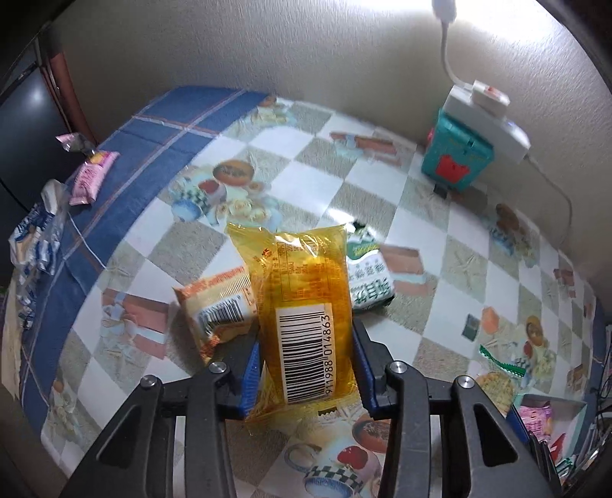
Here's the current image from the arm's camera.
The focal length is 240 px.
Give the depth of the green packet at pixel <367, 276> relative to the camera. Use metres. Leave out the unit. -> 0.180
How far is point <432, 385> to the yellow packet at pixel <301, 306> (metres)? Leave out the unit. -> 0.061
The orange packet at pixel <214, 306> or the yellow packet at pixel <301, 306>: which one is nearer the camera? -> yellow packet
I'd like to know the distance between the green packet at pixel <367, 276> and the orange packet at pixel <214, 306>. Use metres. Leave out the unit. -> 0.116
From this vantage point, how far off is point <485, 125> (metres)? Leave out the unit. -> 0.172
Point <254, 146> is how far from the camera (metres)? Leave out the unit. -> 0.271
